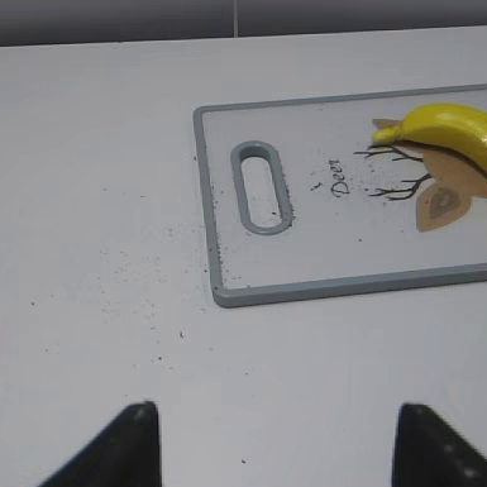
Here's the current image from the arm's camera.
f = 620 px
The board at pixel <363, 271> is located 32.9 cm from the end effector's fingertips.
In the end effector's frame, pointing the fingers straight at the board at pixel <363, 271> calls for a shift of 6.6 cm right and 7.2 cm down.
